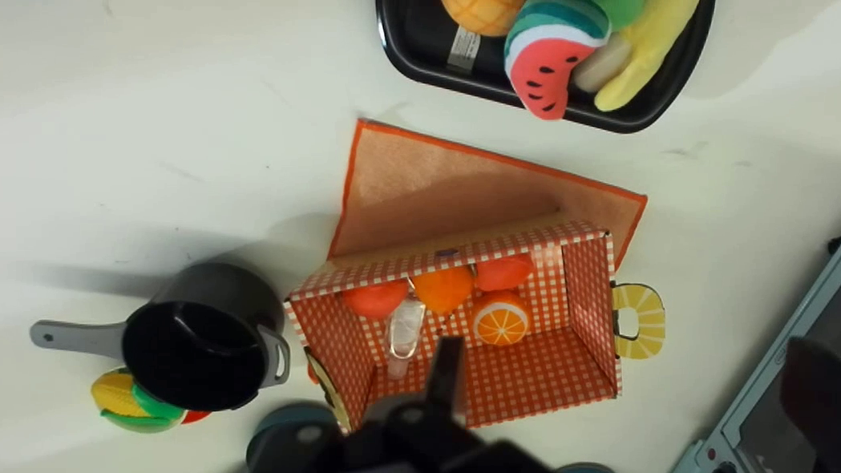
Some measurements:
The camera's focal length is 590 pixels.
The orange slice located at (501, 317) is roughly 5.5 centimeters across.
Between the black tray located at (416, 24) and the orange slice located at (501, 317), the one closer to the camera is the black tray.
